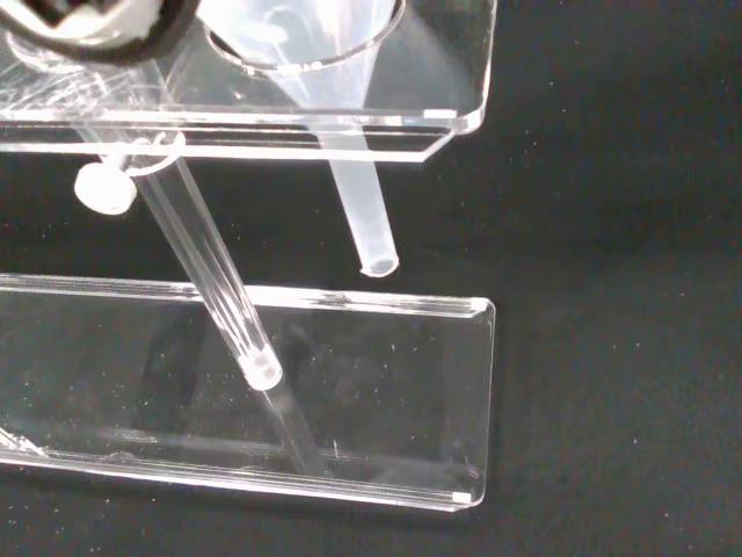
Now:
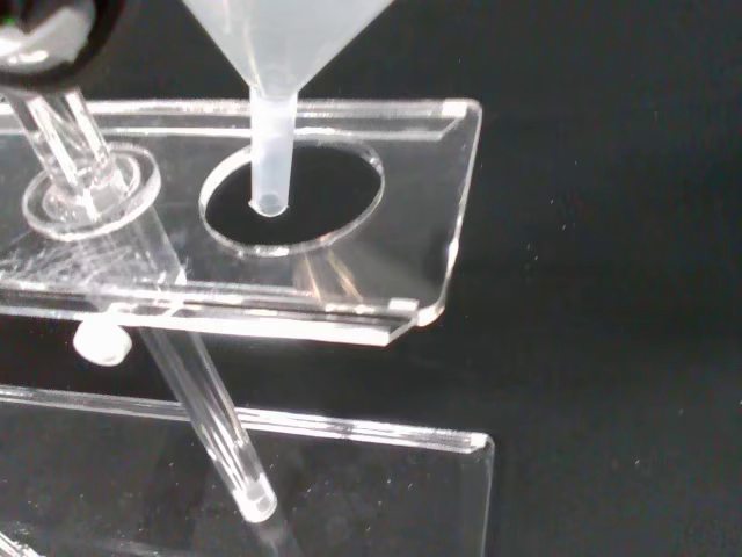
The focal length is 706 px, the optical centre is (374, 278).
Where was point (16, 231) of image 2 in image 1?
[6, 61]
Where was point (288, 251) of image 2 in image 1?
[306, 68]
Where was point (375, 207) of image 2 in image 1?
[396, 22]
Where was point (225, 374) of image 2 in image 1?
hidden
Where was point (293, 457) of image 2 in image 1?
[295, 329]
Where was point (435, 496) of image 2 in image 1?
[439, 358]
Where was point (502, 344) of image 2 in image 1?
[499, 211]
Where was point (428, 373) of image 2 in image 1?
[425, 243]
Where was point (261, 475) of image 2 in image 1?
[266, 344]
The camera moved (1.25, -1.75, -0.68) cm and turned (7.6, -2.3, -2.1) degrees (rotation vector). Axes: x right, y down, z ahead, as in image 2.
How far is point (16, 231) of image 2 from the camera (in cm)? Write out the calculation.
In image 1: (6, 61)
Lens distortion: small
Corrected for the turn = (6, 61) rotated by (-7.6, 2.3, 2.1) degrees = (58, 151)
Parallax in y = 151 - 231 = -80 px
Pixels from centre = 151 - 278 = -127 px
Depth = (focal length * move down - pixels from centre * move ahead) / parallax = (706 * (-1.75) - (-127) * (-0.68)) / (-80) = (-1235.5 - 86.36) / (-80) = -1321.86 / (-80) = 16.5 cm
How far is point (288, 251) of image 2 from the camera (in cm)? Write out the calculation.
In image 1: (306, 68)
Lens distortion: small
Corrected for the turn = (306, 68) rotated by (-7.6, 2.3, 2.1) degrees = (342, 165)
Parallax in y = 165 - 251 = -86 px
Pixels from centre = 165 - 278 = -113 px
Depth = (focal length * move down - pixels from centre * move ahead) / parallax = (706 * (-1.75) - (-113) * (-0.68)) / (-86) = (-1235.5 - 76.84) / (-86) = -1312.34 / (-86) = 15.3 cm
